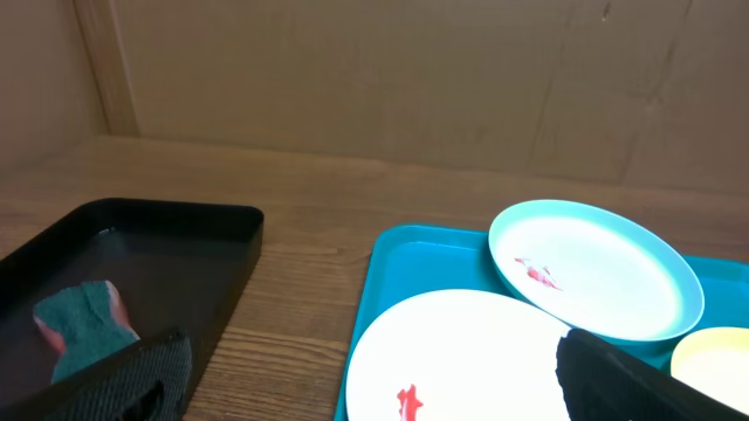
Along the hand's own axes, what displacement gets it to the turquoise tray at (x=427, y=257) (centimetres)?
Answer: 5.3 cm right / 14.3 cm down / 26.1 cm forward.
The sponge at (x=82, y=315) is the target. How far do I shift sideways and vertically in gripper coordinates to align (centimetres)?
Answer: 20.6 cm left / 11.0 cm down.
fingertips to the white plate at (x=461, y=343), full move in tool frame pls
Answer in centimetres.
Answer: 6.7 cm right / 14.8 cm down / 14.7 cm forward.
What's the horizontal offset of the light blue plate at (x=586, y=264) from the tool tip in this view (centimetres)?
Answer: 21.1 cm right.
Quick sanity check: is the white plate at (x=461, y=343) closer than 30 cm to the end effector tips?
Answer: Yes.
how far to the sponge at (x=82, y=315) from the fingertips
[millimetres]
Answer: About 269 mm.
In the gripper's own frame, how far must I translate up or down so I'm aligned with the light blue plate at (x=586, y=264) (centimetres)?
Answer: 14.1 cm down.
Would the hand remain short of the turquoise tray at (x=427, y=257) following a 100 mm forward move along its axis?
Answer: Yes.
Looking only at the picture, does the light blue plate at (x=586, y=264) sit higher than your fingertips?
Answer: Yes.
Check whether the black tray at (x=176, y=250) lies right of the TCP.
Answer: No.
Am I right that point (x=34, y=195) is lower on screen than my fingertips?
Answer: No.
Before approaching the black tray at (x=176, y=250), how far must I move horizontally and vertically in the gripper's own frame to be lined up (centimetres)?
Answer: 20.0 cm left / 13.0 cm down.
